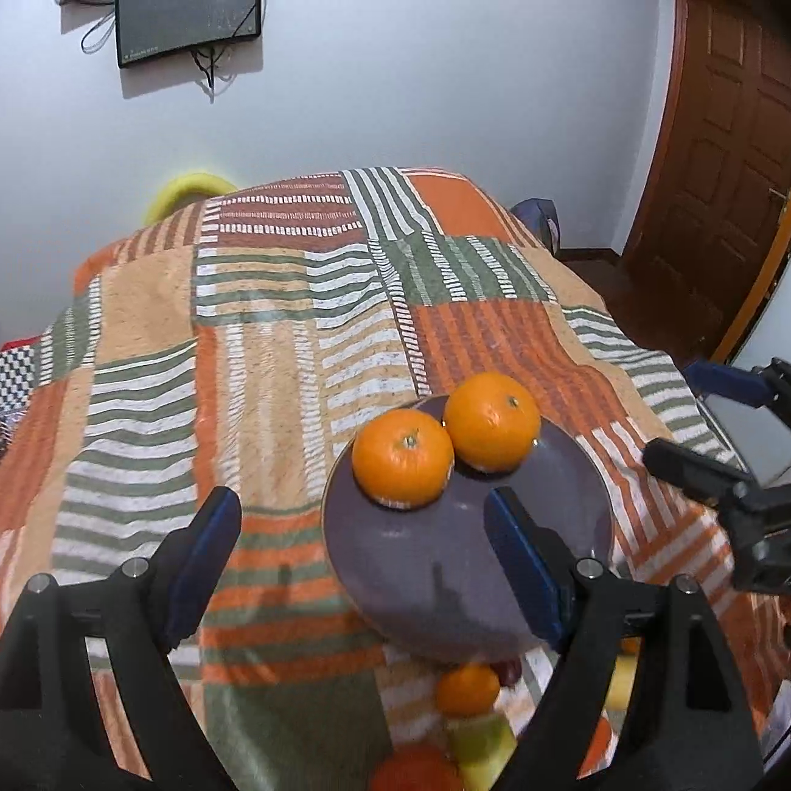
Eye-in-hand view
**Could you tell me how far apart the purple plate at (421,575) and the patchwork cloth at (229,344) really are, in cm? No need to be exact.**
25 cm.

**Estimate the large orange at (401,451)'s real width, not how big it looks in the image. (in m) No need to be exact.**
0.06 m.

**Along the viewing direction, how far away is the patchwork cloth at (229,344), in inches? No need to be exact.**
13 in.

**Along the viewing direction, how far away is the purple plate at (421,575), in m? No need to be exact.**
0.20 m.

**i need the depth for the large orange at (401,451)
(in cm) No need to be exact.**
21 cm.

